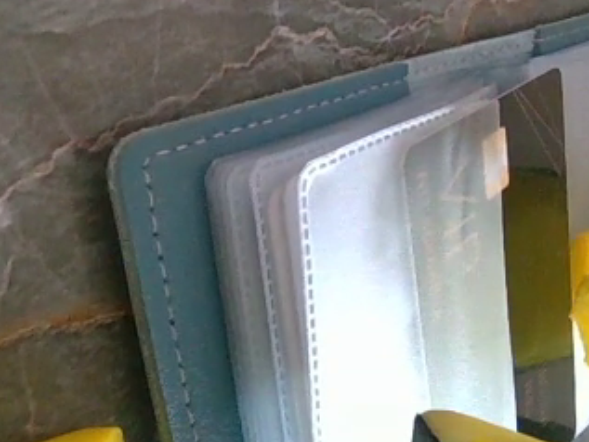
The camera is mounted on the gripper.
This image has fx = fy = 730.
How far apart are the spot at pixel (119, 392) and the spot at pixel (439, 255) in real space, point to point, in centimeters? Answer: Around 5.4 centimeters.
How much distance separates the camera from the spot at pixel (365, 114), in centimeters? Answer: 11.5 centimeters, roughly.
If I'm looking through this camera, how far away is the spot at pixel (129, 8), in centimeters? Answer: Depth: 8.9 centimeters.
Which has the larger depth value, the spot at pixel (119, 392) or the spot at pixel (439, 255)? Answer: My answer is the spot at pixel (439, 255).
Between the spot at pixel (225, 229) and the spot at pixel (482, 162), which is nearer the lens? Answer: The closer one is the spot at pixel (225, 229).
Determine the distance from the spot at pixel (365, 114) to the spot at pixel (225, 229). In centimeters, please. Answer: 3.5 centimeters or so.
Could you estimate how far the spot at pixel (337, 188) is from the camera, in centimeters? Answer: Its depth is about 9.8 centimeters.
